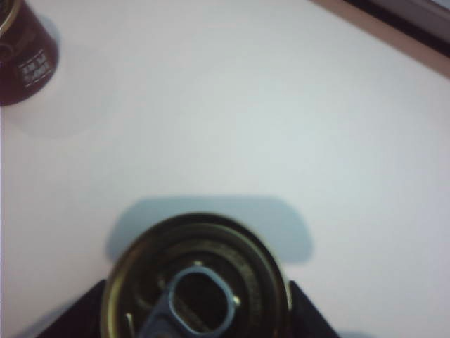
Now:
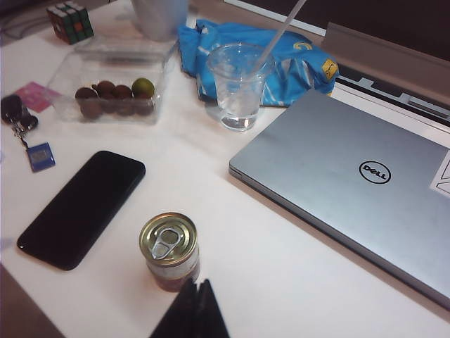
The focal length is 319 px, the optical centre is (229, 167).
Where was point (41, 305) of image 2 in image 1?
out of view
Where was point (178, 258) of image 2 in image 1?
out of view
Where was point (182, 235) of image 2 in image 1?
out of view
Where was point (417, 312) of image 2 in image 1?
out of view
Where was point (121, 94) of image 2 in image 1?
out of view
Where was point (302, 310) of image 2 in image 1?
[272, 139]
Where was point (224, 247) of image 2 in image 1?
[122, 27]
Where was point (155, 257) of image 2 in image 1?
out of view
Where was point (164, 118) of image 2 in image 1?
out of view
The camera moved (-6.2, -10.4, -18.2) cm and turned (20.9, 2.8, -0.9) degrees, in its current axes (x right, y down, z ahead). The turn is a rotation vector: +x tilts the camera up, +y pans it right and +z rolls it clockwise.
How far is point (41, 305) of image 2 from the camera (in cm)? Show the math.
Same point in image 1: out of view, so can't triangulate
Depth: about 32.9 cm
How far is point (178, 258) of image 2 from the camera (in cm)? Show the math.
Same point in image 1: out of view, so can't triangulate
Depth: about 29.1 cm
